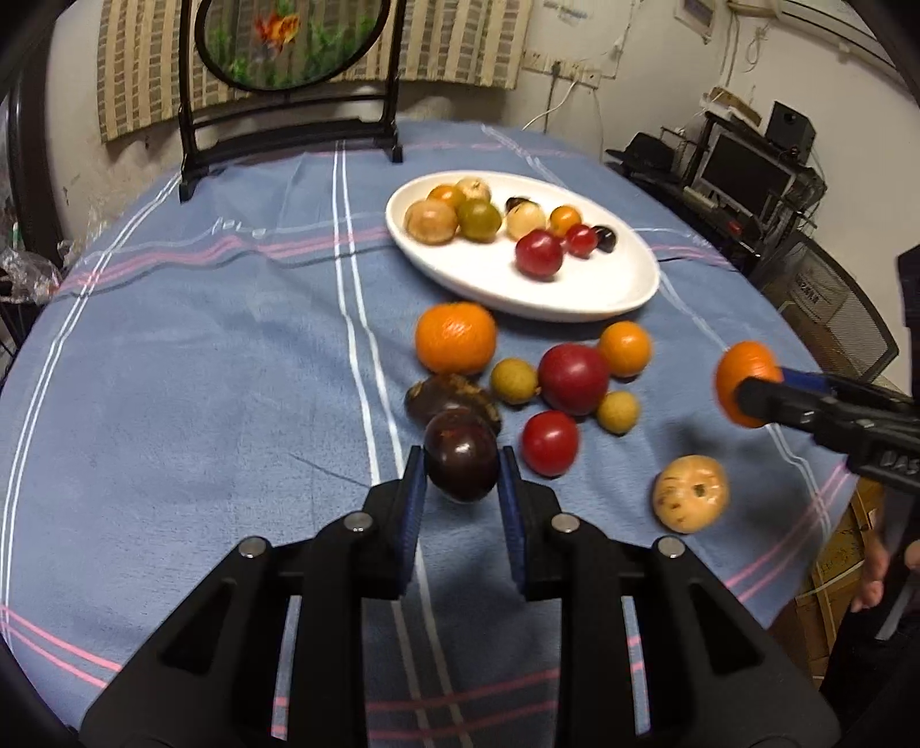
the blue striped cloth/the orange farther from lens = The blue striped cloth.
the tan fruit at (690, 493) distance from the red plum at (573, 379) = 9 centimetres.
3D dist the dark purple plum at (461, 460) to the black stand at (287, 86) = 58 centimetres.
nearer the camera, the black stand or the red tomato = The red tomato.
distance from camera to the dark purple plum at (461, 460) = 11 centimetres.
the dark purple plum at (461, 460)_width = 2 centimetres.
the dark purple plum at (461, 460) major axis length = 3 centimetres.
